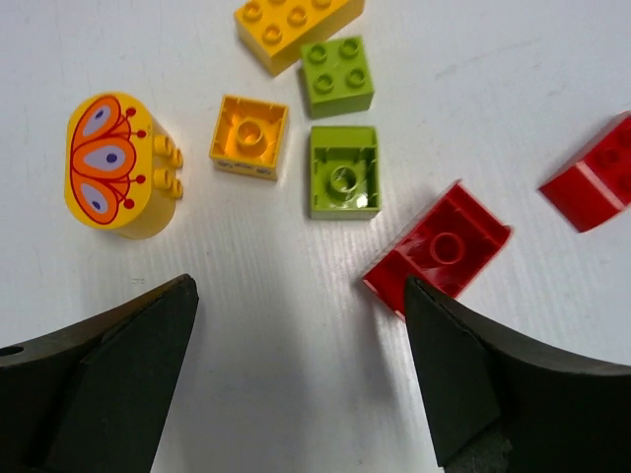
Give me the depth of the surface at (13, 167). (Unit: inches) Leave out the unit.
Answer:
8
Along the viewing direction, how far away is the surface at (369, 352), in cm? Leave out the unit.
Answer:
19
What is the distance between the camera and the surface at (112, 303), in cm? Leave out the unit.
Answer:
19
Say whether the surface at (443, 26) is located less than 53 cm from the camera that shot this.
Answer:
Yes
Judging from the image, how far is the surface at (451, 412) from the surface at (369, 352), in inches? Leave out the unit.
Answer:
4
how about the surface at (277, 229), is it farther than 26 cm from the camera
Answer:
No
